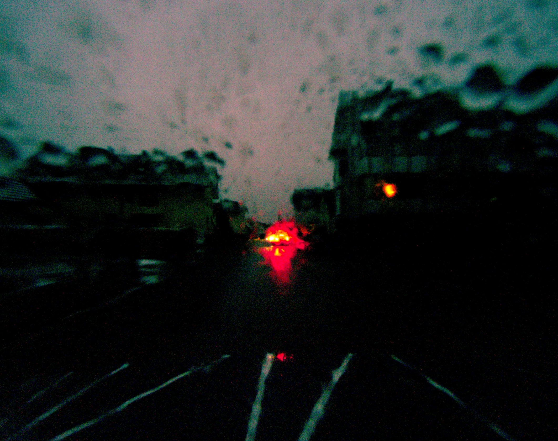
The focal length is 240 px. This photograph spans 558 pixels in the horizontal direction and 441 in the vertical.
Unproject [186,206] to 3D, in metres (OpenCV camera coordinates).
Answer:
(-9.46, -1.38, 24.06)

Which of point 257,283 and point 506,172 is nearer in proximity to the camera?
point 257,283

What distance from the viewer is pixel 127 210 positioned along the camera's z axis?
2400 cm

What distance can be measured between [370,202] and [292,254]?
6577 mm

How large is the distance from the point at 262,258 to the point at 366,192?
9.81 meters

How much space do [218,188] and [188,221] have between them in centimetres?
1042

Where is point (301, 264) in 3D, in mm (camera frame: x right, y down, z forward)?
(1092, 2244, 11984)

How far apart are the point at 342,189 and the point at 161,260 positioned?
16.2m

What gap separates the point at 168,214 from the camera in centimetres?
2373

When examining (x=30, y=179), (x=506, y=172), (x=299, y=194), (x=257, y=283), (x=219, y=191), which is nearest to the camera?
(x=257, y=283)

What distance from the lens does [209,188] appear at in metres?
28.0

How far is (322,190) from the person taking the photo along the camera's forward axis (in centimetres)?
4822

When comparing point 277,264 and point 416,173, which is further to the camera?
point 416,173

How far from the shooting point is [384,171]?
17.0 m

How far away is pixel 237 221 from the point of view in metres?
53.3

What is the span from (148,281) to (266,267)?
515 centimetres

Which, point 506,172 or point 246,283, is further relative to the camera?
point 506,172

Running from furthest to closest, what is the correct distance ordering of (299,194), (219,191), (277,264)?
(299,194)
(219,191)
(277,264)

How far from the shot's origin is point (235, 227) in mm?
53247

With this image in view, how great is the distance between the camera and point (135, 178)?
23.5 m

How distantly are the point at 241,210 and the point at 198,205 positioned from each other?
95.3ft

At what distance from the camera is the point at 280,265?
1201 centimetres

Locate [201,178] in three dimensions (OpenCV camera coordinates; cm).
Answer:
(-818, -427, 2482)
